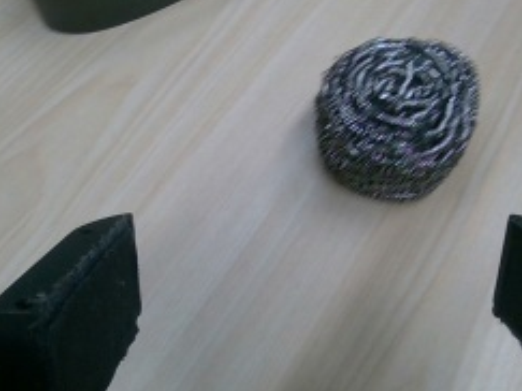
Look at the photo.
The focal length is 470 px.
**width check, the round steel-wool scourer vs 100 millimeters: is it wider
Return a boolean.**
False

